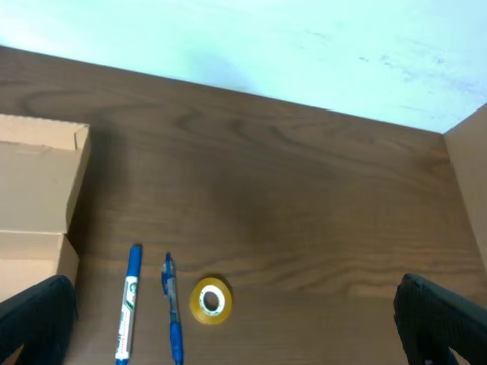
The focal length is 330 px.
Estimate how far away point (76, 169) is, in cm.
38.5
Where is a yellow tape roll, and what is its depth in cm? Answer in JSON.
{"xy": [209, 315], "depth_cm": 41.4}
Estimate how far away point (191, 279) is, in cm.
44.4
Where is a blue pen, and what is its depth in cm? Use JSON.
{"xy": [128, 300], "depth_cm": 40.3}
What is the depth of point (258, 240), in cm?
49.3
